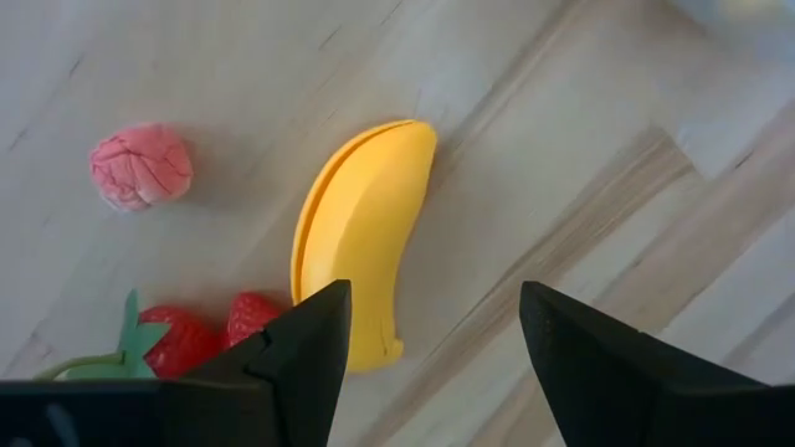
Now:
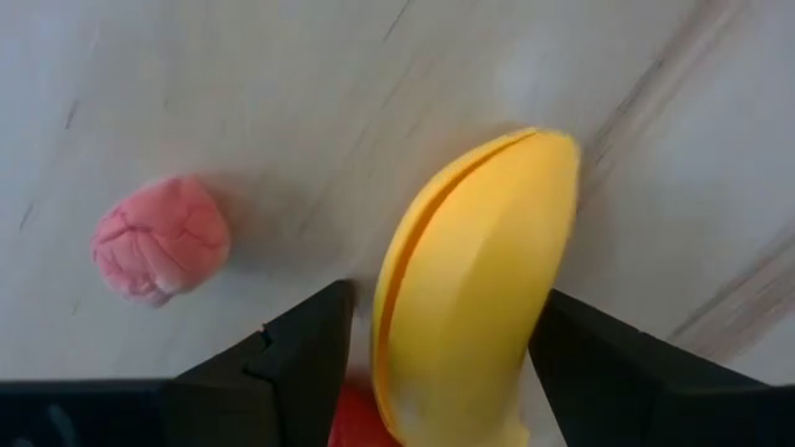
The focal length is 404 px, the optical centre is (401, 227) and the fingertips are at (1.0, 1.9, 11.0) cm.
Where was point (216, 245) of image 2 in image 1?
[185, 175]
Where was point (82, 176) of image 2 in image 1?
[76, 114]
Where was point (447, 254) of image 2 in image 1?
[339, 204]
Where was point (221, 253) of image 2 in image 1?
[187, 182]
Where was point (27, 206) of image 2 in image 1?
[23, 129]
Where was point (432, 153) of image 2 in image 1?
[347, 128]
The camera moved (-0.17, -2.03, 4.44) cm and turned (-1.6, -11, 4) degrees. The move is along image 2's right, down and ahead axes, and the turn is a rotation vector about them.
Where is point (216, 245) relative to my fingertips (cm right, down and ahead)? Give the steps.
Same point in image 1: (185, 175)
Lens distortion: small
Corrected for the turn = (185, 175) rotated by (1.6, 11, -4) degrees = (273, 179)
Parallax in y = 179 - 245 = -66 px
Pixels from centre = 179 - 227 = -48 px
Depth = (focal length × move down - pixels from centre × move ahead) / parallax = (404 × (-2.03) - (-48) × 4.44) / (-66) = (-820.12 - (-213.12)) / (-66) = -607 / (-66) = 9.2 cm
Right of the camera = (x - centre x) × depth / focal length = (216 - 401) × 9.2 / 404 = -4.2 cm
Down from the camera = (y - centre y) × depth / focal length = (245 - 227) × 9.2 / 404 = 0.4 cm
From the fingertips = (right, down, depth) - fingertips = (-4.2, 0.4, 9.2) - (1.0, 1.9, 11.0) = (-5.2, -1.5, -1.8) cm
Would the fingertips close on that exact spot? no
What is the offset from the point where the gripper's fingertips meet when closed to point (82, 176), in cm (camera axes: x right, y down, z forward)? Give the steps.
Same point in image 1: (76, 114)
Lens distortion: small
Corrected for the turn = (76, 114) rotated by (1.6, 11, -4) degrees = (180, 134)
Parallax in x = 180 - 82 = 98 px
Pixels from centre = 180 - 401 = -221 px
Depth = (focal length × move right - pixels from centre × move ahead) / parallax = (404 × (-0.17) - (-221) × 4.44) / 98 = (-68.68 - (-981.24)) / 98 = 912.56 / 98 = 9.3 cm
Right of the camera ≈ -7.5 cm
Down from the camera ≈ -1.2 cm
From the fingertips = (right, down, depth) - fingertips = (-7.5, -1.2, 9.3) - (1.0, 1.9, 11.0) = (-8.5, -3.1, -1.7) cm
Would the fingertips close on that exact spot? no
